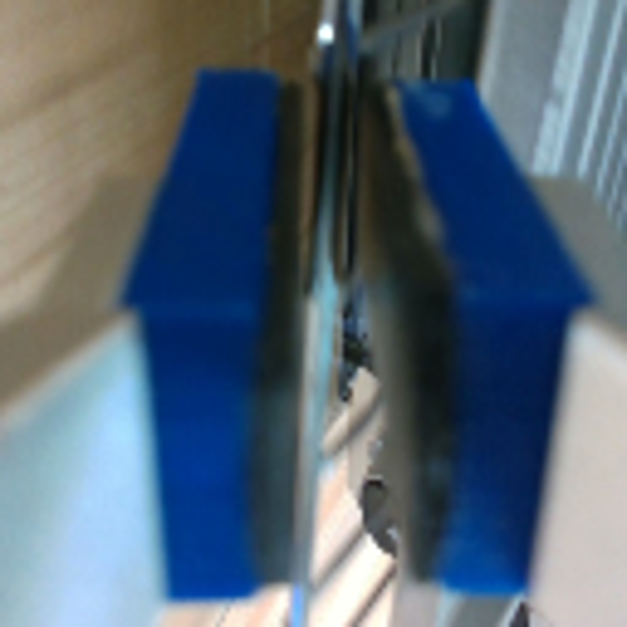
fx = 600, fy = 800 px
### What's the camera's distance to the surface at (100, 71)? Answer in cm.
~14.3 centimetres

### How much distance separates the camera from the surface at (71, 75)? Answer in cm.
~13.8 centimetres

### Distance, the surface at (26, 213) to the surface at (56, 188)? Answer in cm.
~0.8 centimetres

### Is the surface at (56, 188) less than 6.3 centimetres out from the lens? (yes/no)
no

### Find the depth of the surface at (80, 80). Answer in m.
~0.140 metres

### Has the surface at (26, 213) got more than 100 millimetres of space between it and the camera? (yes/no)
yes

